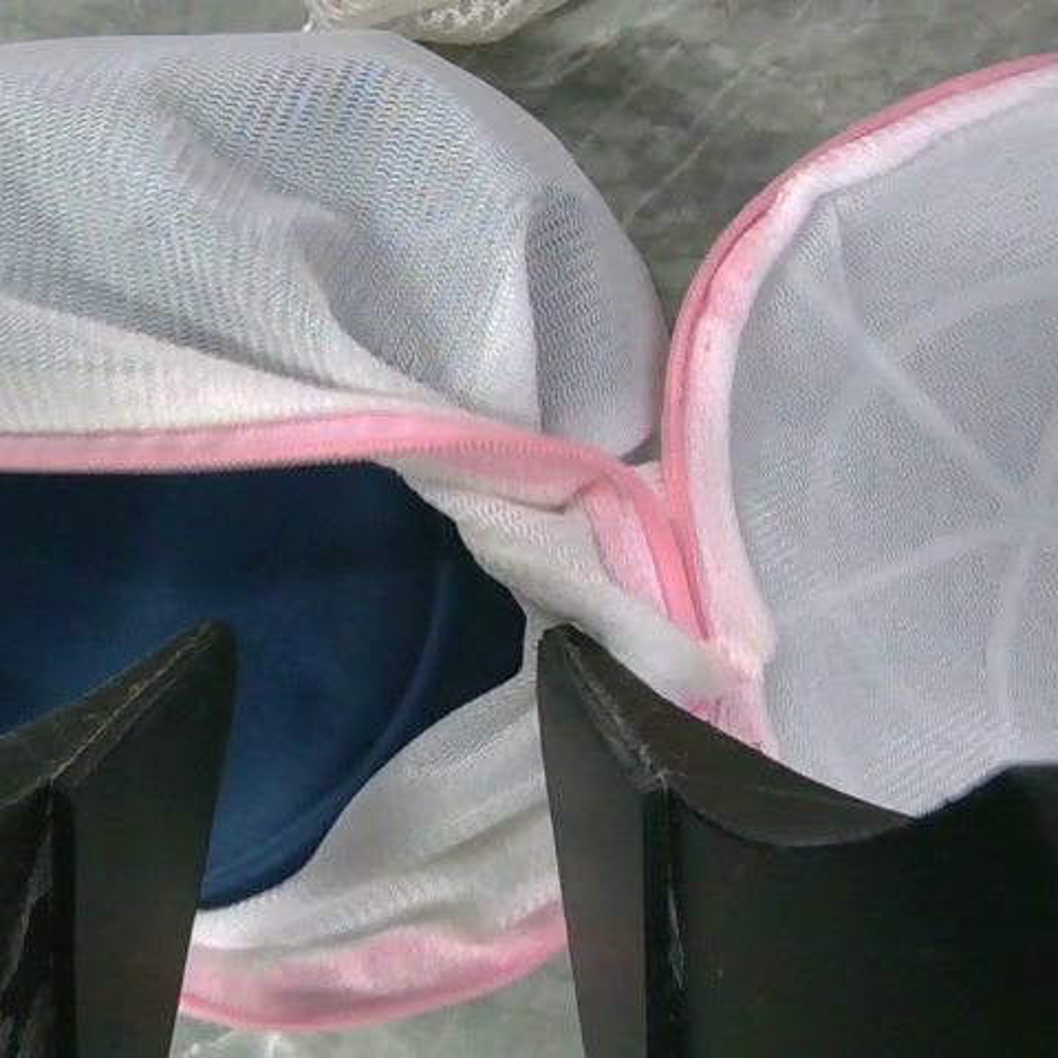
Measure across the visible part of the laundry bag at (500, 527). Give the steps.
Actual size ≈ 14.3 cm
Edge pixels: (500, 95), (500, 984)
Size in pixels = 984 − 95 = 889 px
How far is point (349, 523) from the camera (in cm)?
16.9
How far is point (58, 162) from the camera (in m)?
0.138
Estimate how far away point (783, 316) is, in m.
0.190
